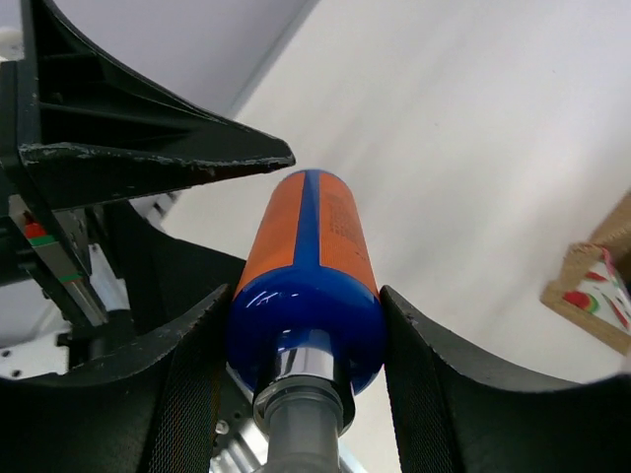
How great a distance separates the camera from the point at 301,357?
0.11 meters

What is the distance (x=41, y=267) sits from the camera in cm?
13.7

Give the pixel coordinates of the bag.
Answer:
[592,286]

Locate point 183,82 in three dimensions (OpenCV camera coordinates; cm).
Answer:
(-20.1, -24.0, 58.5)

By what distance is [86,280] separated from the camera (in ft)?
0.52

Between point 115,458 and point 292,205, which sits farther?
point 292,205

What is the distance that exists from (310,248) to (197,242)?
0.42 meters

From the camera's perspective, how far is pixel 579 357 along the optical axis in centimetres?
28.7

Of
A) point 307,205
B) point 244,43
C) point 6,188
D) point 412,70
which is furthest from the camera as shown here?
point 244,43

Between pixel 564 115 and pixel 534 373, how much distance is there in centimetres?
34.9

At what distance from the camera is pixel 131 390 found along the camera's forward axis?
0.06 m

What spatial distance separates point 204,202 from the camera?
538 millimetres

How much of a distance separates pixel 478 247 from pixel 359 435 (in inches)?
7.89

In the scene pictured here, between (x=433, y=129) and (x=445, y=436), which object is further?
(x=433, y=129)

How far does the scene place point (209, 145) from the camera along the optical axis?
136 mm

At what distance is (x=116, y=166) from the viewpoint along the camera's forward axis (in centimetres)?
11.5

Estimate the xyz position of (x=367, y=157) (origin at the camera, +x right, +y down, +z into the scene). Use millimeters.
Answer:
(57, -91, 427)

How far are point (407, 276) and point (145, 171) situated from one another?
29.0cm
